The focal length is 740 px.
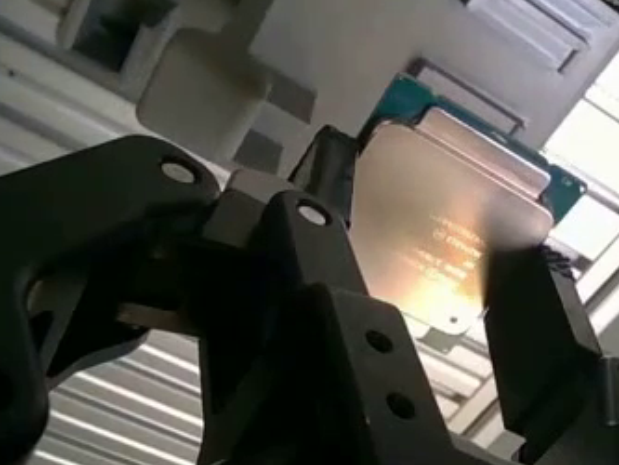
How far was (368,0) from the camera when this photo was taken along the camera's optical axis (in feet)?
1.062

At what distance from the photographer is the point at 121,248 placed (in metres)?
0.098

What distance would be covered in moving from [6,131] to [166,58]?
0.680 ft

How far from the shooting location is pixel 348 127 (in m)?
0.355

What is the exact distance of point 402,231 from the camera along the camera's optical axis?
0.474 feet

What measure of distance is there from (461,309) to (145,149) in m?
0.076

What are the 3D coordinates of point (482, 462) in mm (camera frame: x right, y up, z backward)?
(20, -27, -83)

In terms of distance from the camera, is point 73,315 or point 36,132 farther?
point 36,132

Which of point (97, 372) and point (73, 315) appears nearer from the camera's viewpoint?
point (73, 315)

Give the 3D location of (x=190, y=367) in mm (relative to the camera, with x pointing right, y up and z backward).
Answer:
(-70, -81, -453)

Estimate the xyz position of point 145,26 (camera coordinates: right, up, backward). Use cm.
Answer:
(-6.4, 8.1, -30.5)

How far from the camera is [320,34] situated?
33.3 cm

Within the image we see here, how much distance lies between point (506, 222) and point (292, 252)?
0.058m

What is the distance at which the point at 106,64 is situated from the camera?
12.28 inches

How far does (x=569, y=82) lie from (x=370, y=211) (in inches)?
8.96

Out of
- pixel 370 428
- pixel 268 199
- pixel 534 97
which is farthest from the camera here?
pixel 534 97

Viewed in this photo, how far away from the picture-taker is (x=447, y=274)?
14.9 centimetres

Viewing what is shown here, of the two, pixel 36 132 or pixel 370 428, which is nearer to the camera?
pixel 370 428

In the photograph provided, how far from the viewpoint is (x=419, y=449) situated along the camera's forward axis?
7.2 cm

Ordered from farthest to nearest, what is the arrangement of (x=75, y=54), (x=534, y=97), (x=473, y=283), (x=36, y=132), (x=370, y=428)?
1. (x=36, y=132)
2. (x=534, y=97)
3. (x=75, y=54)
4. (x=473, y=283)
5. (x=370, y=428)

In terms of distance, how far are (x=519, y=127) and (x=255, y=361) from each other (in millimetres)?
272

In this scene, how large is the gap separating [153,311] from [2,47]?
293 millimetres

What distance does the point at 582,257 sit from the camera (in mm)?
391
